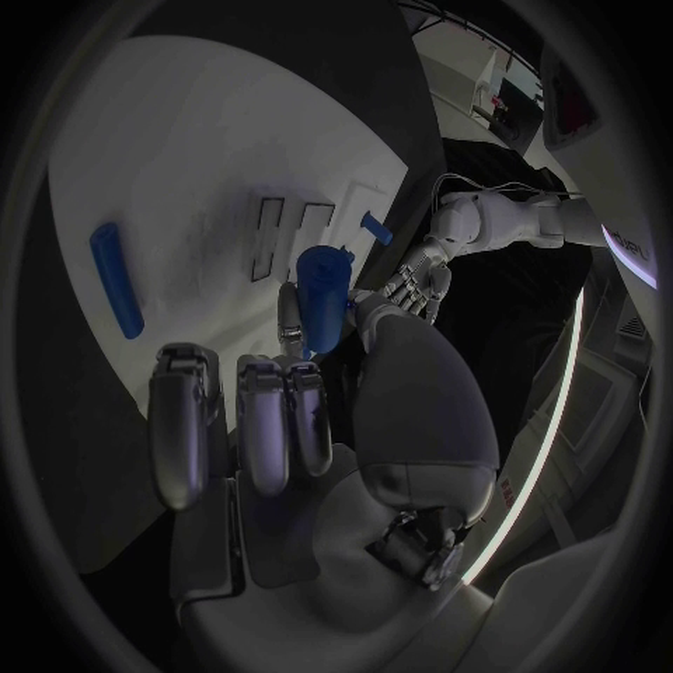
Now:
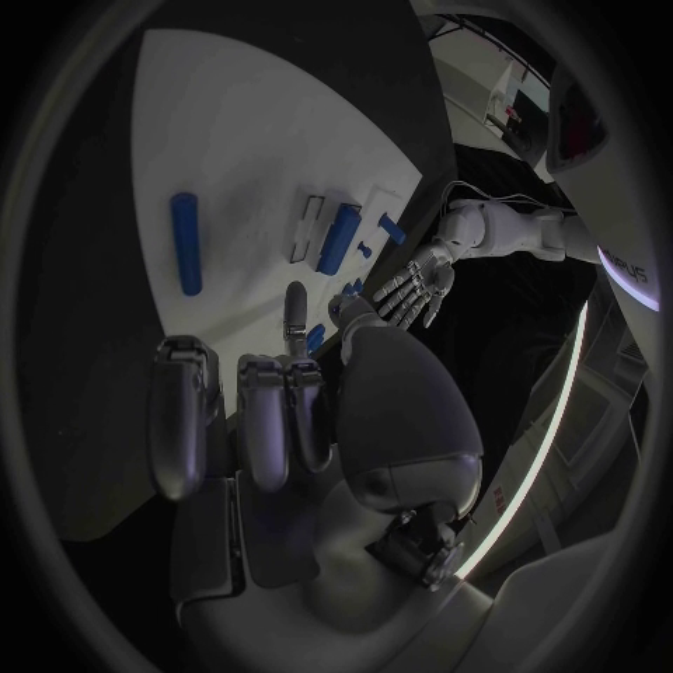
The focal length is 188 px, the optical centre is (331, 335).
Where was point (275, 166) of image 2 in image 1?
[215, 169]
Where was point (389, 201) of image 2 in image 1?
[371, 198]
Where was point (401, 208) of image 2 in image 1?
[387, 205]
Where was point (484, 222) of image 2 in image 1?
[479, 214]
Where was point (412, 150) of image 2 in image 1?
[395, 140]
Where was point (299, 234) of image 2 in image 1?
[258, 247]
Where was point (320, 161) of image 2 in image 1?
[276, 157]
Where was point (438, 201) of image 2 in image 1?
[428, 196]
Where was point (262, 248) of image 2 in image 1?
[216, 269]
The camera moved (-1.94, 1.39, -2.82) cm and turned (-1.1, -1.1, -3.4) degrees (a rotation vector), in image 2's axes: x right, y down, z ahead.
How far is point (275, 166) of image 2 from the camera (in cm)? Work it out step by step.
Same point in image 1: (215, 169)
Lens distortion: too large to triangulate
Estimated depth ≈ 10.3 cm
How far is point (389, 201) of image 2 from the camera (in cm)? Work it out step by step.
Same point in image 1: (371, 198)
Lens distortion: too large to triangulate
Estimated depth ≈ 25.6 cm
